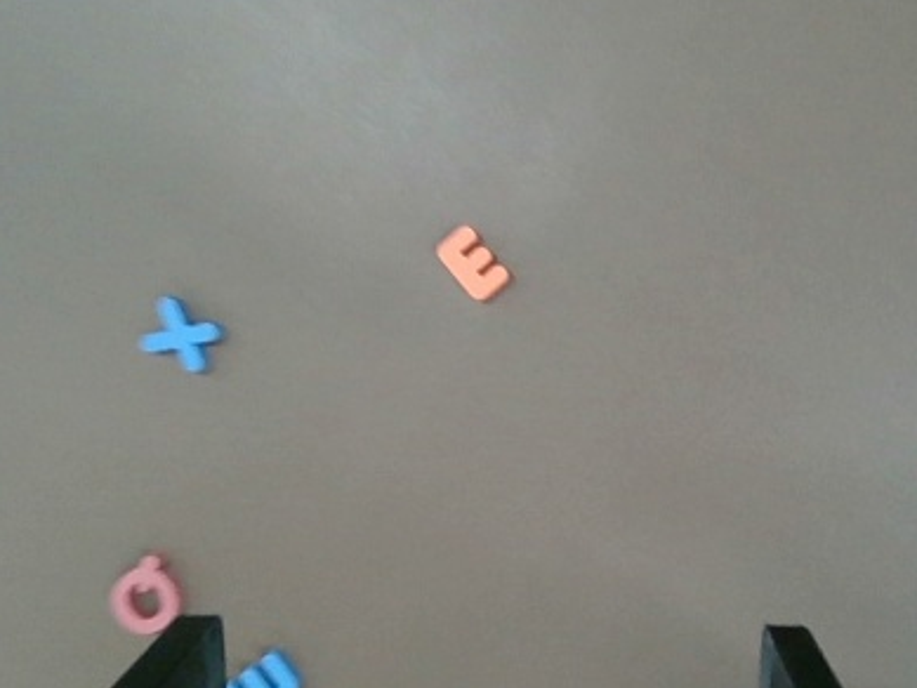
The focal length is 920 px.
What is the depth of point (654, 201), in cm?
42.2
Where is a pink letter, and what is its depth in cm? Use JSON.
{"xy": [147, 592], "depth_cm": 44.6}
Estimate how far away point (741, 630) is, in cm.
42.4
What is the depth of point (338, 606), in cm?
44.2
